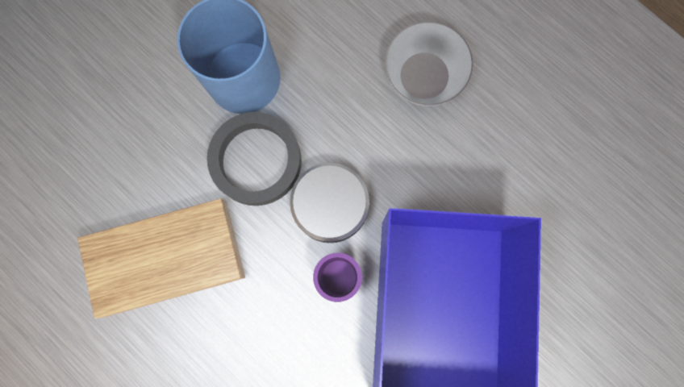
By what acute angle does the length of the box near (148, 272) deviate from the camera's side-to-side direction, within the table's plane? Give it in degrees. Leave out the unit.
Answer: 15
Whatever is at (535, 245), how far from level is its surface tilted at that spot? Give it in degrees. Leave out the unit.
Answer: 89
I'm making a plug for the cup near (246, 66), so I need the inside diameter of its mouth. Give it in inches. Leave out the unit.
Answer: 3
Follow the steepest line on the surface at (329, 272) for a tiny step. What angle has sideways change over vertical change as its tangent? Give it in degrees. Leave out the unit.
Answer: 89
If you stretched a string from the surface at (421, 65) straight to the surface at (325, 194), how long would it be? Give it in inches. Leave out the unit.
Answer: 8
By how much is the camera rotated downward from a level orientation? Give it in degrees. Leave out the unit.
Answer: 82
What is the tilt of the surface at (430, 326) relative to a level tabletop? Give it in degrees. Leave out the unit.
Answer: 0
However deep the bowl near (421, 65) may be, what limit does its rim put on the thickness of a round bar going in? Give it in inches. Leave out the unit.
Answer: 4
